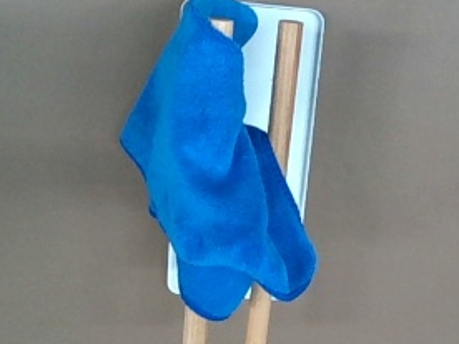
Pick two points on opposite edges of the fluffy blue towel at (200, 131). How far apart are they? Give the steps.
Physical size ≈ 16.5 cm
Edges: (176, 32), (242, 297)
Size in the image = √((242 - 176)² + (297 - 32)²) = 273 px
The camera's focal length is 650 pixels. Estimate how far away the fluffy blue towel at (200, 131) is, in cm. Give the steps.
Depth = focal length · physical size / size in the image = 650 · 16.5 / 273 = 39.3 cm
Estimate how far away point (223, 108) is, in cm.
36.1
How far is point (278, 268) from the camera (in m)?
0.383
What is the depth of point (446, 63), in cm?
50.7
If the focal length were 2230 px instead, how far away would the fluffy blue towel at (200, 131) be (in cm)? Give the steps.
Depth = focal length · physical size / size in the image = 2230 · 16.5 / 273 = 134.8 cm
